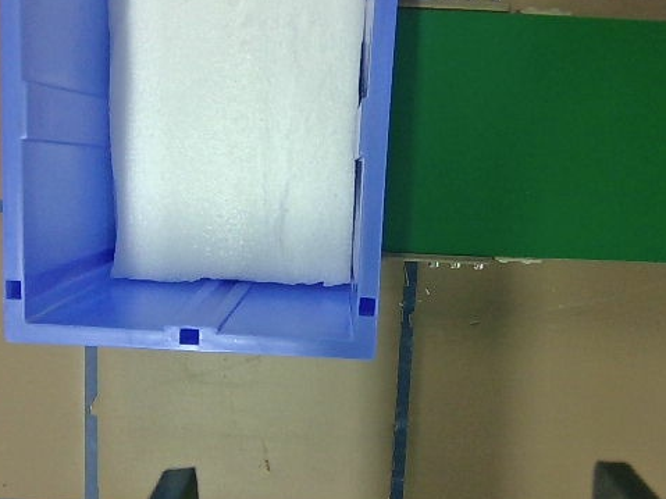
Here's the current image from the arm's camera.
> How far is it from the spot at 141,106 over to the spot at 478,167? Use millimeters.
Roughly 227 millimeters
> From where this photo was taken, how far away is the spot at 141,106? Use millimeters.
Roughly 436 millimeters
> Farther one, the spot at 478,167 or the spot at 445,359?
The spot at 445,359
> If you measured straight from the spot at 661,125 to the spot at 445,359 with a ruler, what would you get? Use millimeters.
Roughly 220 millimeters
